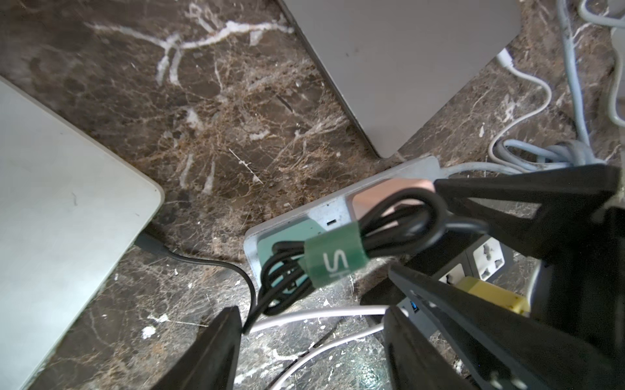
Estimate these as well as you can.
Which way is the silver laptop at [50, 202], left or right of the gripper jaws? left
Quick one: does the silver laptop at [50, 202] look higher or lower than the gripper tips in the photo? higher
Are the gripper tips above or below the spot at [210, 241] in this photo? below
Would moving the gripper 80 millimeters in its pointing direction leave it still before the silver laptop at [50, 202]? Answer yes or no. no
